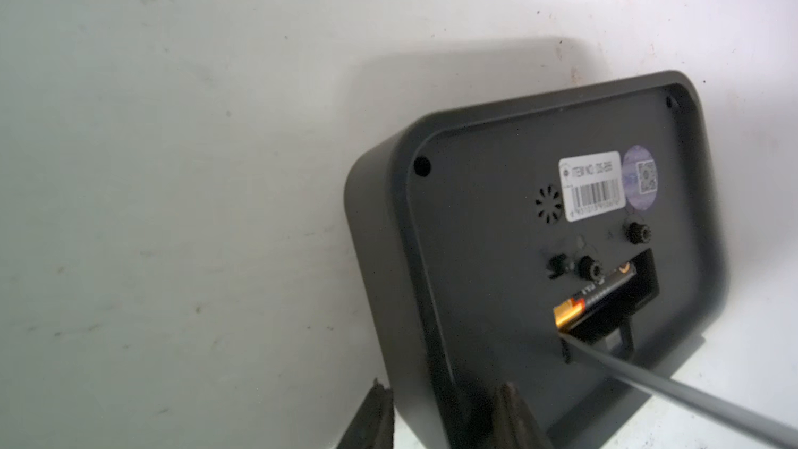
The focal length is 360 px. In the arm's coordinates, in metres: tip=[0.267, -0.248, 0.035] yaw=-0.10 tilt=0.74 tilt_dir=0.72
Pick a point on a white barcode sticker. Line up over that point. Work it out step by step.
White barcode sticker: pixel (591, 173)
Spot straight below the gripper: (445, 401)
Gap right in the image: about 0.059 m
Gap up in the image: about 0.060 m
Image right, in the arm's axes = (cos(yaw), sin(yaw)) = (cos(-0.10), sin(-0.10)) = (0.995, -0.100)
Image up, in the arm's axes = (-sin(yaw), cos(yaw)) = (0.100, 0.995)
Move = gap right * image right + gap up * image up = 0.059 * (0.995, -0.100) + 0.060 * (0.100, 0.995) = (0.065, 0.054) m
Goal = tip + move = (0.267, -0.248) + (0.065, 0.054) = (0.332, -0.194) m
Distance to move = sqrt(0.065^2 + 0.054^2) = 0.085 m
Already lined up (within 0.02 m)? 0.085 >= 0.02, so no
